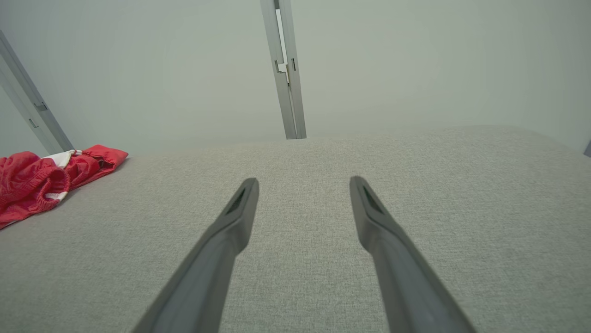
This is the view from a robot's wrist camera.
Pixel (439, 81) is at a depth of 66.7 centimeters.
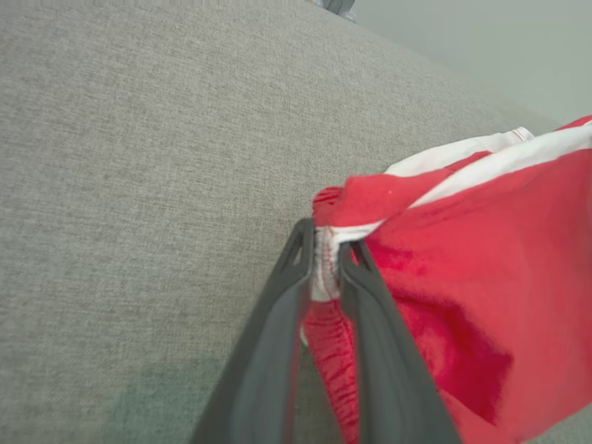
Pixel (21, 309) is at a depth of 10.1 centimeters.
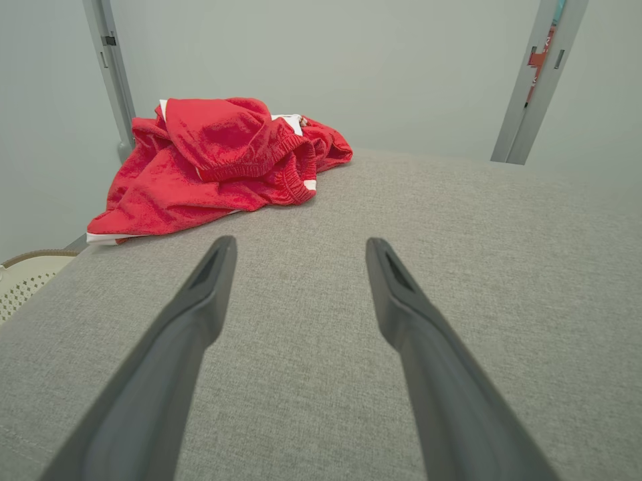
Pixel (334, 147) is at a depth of 43.9 centimeters.
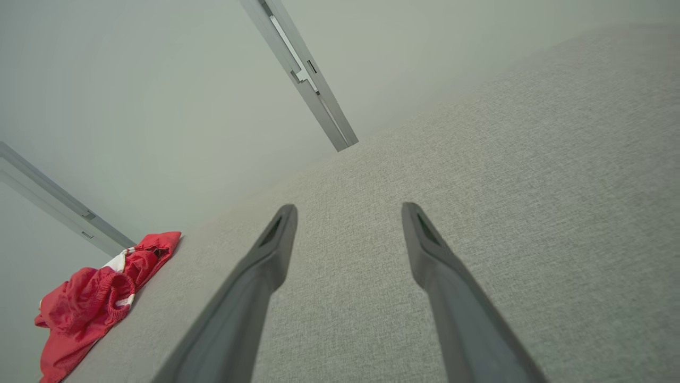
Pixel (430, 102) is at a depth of 71.3 centimeters.
